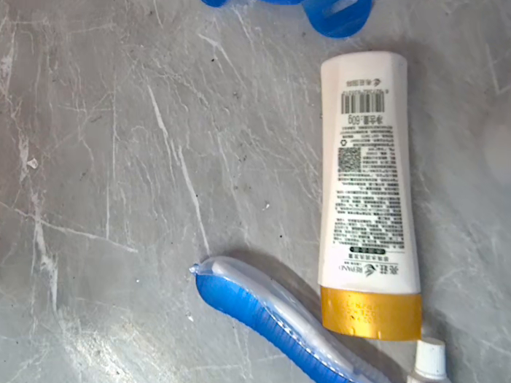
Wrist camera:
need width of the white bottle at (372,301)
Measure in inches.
1.4 inches
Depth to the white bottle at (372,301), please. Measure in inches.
8.3 inches
